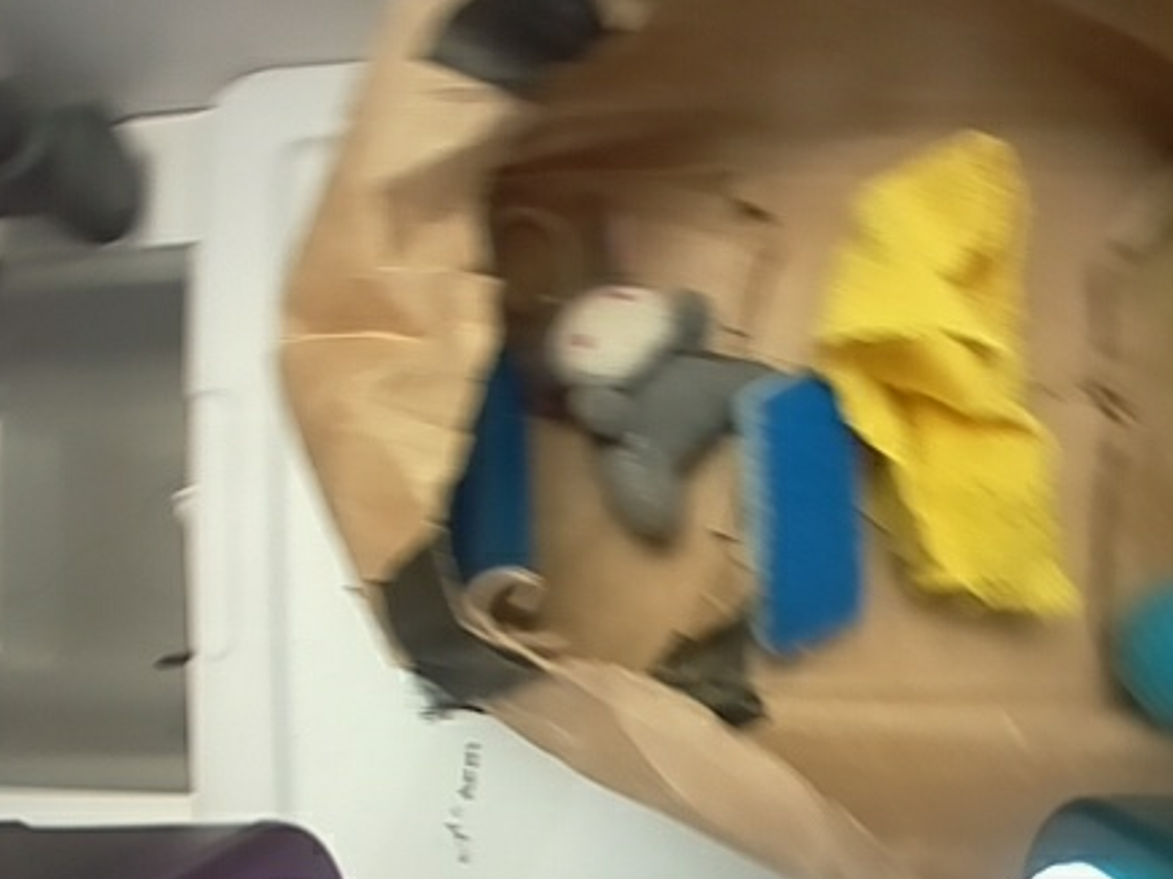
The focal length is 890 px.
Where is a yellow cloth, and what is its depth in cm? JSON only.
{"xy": [920, 357], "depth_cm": 21.7}
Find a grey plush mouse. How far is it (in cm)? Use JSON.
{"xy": [643, 384], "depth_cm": 23.1}
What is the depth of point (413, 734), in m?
0.27
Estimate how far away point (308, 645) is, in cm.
27.4
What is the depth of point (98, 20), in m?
0.26
